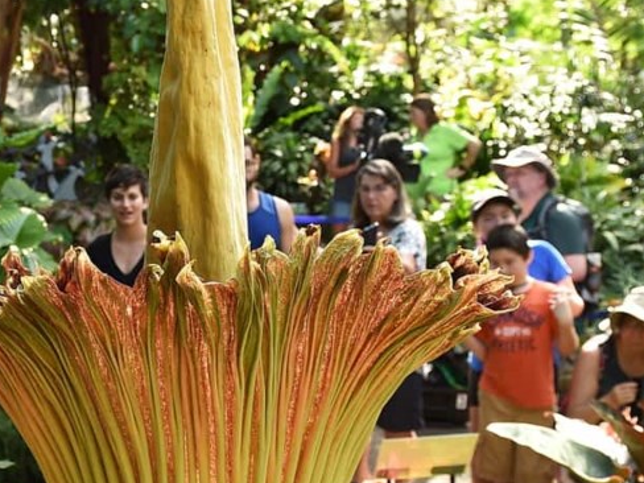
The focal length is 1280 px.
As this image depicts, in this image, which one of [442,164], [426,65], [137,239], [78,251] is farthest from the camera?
[426,65]

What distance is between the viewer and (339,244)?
0.86 metres

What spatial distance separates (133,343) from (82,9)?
8551mm

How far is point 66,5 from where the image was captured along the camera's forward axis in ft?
26.2

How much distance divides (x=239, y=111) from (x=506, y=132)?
9.01 meters

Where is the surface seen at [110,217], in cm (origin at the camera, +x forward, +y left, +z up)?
(717, 119, 14)

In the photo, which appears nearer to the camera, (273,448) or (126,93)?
(273,448)

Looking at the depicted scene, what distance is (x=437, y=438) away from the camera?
323cm

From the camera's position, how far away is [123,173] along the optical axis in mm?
3947

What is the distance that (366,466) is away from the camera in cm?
395

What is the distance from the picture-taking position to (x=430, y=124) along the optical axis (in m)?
8.49

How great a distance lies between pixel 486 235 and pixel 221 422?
303 centimetres

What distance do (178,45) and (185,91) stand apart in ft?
0.12

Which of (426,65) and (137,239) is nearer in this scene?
(137,239)

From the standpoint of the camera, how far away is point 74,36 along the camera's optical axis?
34.0 ft

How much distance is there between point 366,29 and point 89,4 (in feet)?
12.6

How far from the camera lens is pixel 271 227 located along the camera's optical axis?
4.43 metres

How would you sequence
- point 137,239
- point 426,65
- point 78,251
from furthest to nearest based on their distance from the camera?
point 426,65
point 137,239
point 78,251

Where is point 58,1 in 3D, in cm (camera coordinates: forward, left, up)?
(781, 162, 147)

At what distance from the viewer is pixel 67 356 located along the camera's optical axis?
2.88 feet

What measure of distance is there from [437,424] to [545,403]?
2923 millimetres

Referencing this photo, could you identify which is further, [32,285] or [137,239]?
[137,239]

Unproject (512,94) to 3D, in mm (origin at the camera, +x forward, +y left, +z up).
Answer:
(10318, -1491, 1156)
